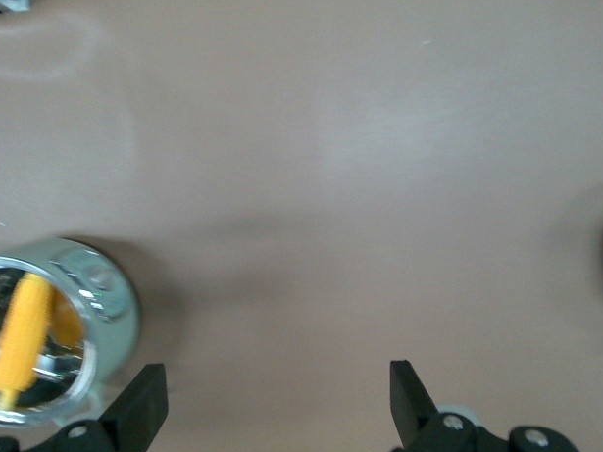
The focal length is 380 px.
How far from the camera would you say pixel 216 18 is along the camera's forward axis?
55.4cm

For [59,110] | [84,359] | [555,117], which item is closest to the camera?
[84,359]

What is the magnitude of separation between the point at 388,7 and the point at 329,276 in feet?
1.32

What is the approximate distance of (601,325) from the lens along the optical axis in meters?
0.57

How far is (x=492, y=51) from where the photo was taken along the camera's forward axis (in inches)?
21.01

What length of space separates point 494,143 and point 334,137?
0.23m

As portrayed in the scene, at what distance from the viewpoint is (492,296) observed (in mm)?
576

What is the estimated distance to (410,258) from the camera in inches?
22.73

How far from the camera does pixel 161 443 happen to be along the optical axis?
2.108ft

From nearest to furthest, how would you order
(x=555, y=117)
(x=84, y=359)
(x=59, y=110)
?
(x=84, y=359) → (x=555, y=117) → (x=59, y=110)

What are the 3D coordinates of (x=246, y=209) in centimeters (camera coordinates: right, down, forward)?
(-8.4, -2.6, 58.7)

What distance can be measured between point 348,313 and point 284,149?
0.890 ft

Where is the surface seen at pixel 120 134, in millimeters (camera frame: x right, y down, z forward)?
(-280, -141, 586)

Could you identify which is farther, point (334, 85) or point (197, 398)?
point (197, 398)

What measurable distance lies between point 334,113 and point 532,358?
488 mm

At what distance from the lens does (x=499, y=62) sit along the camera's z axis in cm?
53.5

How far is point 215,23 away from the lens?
555mm

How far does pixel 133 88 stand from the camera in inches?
22.65

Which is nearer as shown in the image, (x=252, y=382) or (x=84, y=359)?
(x=84, y=359)

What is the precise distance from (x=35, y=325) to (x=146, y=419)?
496mm

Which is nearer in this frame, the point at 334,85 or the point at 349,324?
the point at 334,85

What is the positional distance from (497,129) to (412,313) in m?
0.30

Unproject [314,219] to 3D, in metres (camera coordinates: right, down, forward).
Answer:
(0.020, -0.010, 0.581)
